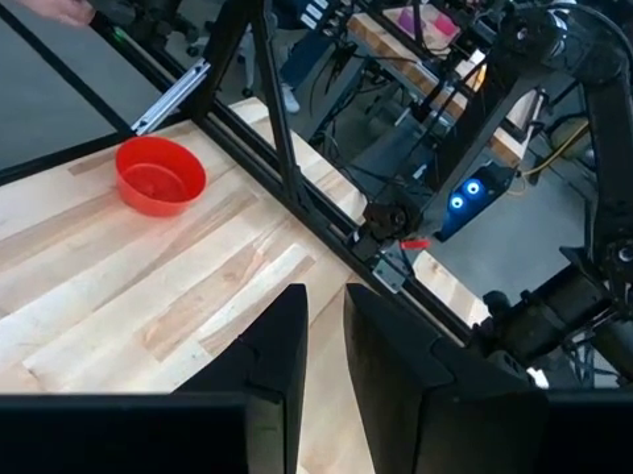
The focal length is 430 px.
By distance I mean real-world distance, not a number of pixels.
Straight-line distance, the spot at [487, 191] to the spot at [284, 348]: 2.14m.
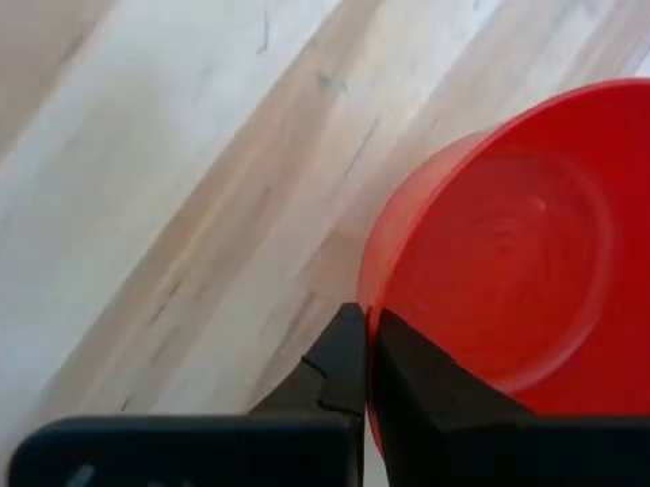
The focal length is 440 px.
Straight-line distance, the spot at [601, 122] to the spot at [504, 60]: 0.08m.
